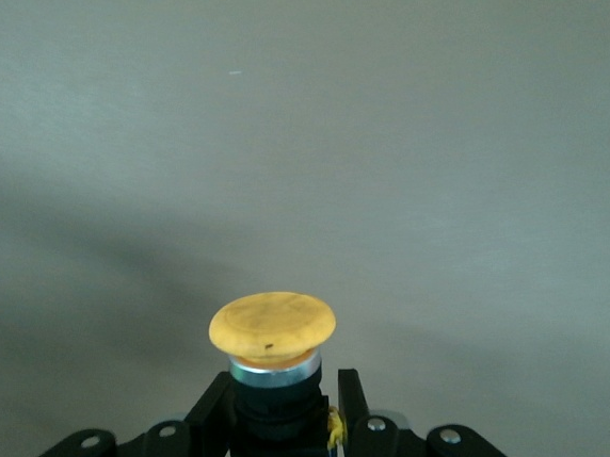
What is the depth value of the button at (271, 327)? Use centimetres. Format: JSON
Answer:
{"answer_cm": 12}
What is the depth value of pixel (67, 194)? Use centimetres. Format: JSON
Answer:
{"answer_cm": 29}
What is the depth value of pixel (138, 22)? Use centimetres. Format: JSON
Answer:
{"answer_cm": 29}
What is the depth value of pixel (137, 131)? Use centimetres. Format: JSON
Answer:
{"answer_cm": 29}
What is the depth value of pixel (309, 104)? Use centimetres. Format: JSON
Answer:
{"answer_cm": 29}
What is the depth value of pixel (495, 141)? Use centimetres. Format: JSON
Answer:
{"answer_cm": 29}
